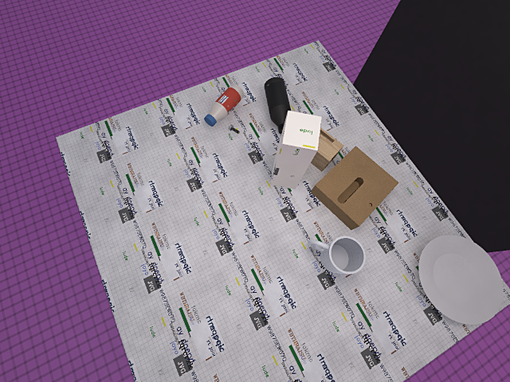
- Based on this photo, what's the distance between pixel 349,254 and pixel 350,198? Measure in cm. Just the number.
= 12
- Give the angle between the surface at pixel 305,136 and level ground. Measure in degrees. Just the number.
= 0
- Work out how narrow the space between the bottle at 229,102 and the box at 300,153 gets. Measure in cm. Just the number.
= 17
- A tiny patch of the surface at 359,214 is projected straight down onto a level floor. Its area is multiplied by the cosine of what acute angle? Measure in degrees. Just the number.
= 0
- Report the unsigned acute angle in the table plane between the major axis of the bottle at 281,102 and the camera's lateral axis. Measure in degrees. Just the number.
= 81
